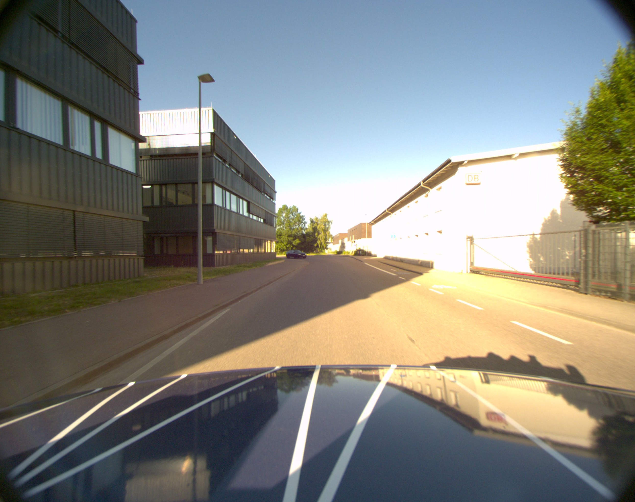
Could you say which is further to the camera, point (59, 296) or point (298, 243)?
point (298, 243)

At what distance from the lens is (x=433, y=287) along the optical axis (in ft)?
32.0

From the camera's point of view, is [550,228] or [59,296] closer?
[59,296]

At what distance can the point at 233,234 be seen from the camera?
18.3 metres

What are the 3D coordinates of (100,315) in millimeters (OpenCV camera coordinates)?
(-5499, 1566, 5621)

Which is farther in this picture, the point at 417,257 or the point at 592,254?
the point at 417,257

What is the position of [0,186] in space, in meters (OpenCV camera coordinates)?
(-8.24, -1.74, 5.78)

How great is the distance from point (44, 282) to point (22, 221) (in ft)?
5.84

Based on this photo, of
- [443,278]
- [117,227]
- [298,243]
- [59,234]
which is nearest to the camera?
[59,234]

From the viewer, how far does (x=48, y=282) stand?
6.72 metres

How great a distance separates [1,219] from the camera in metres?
5.73

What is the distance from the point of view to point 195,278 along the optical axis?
450 inches

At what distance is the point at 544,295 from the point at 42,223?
51.8ft

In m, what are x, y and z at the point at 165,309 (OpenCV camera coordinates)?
(-4.25, 1.57, 6.20)

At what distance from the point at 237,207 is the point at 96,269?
41.0ft

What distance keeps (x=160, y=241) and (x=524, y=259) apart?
931 inches

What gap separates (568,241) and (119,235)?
22.4 m

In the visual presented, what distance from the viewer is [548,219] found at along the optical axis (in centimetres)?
1267

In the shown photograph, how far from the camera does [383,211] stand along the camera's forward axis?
29933mm

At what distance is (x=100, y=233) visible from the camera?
26.8 feet

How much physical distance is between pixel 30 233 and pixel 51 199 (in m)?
1.21

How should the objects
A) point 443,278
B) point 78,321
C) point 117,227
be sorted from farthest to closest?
point 443,278 > point 117,227 > point 78,321

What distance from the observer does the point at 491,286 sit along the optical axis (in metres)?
9.44
